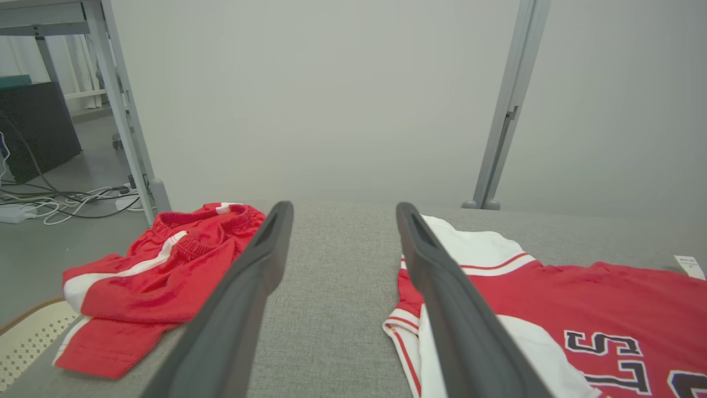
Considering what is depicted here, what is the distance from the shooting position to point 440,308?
0.220 feet

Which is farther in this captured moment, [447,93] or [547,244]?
[447,93]

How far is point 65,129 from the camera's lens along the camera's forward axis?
152.6 centimetres

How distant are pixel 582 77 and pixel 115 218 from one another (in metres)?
1.63

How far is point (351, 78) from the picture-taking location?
652 mm

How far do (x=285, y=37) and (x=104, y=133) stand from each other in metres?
2.48

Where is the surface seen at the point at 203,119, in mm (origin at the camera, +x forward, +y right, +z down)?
(739, -418, -222)

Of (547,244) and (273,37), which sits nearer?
(547,244)

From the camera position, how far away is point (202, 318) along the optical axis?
0.201 ft

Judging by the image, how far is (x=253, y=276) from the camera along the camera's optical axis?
7.3cm

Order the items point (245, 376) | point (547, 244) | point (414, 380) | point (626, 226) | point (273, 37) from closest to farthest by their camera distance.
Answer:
point (245, 376) < point (414, 380) < point (547, 244) < point (626, 226) < point (273, 37)

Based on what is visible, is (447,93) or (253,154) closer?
(447,93)

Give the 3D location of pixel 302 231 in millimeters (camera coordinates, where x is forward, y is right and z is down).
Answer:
(393, -74, 48)

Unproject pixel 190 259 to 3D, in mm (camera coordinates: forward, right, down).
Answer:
(298, -182, 68)

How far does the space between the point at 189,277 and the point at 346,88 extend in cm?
54.3

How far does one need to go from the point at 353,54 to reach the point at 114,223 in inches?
44.86

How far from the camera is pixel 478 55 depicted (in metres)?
0.60

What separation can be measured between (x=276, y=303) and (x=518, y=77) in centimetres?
70.6

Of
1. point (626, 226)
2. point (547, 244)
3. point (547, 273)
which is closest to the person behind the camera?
point (547, 273)

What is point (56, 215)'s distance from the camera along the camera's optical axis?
1101mm

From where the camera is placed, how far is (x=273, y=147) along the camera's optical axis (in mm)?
756

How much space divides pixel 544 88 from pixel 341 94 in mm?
490

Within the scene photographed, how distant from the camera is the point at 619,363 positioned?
0.713ft
